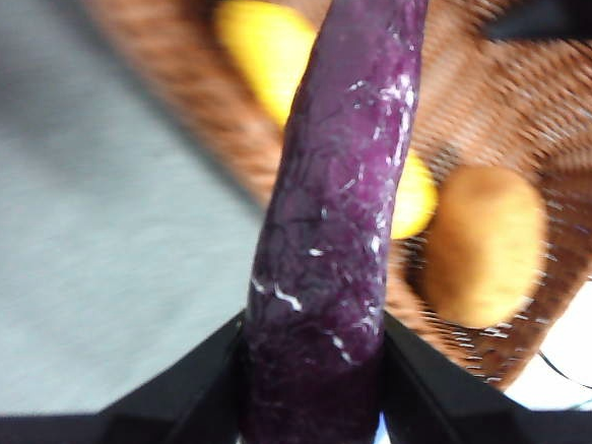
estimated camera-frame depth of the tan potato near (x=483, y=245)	0.281 m
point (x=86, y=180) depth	0.278 m
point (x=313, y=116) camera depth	0.103 m
